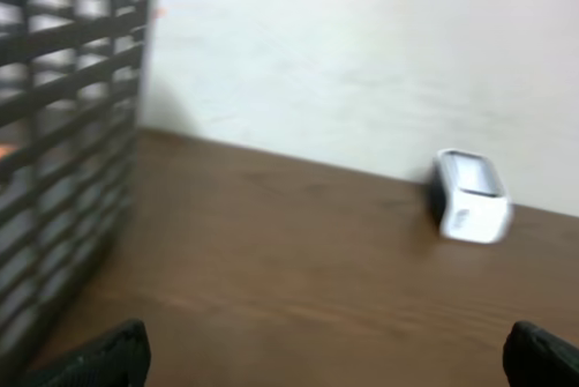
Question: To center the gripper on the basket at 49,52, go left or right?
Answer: Left.

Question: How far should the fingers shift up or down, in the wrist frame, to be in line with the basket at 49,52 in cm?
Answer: Up: 6.2 cm.

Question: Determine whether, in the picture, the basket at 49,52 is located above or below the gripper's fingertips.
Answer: Above.

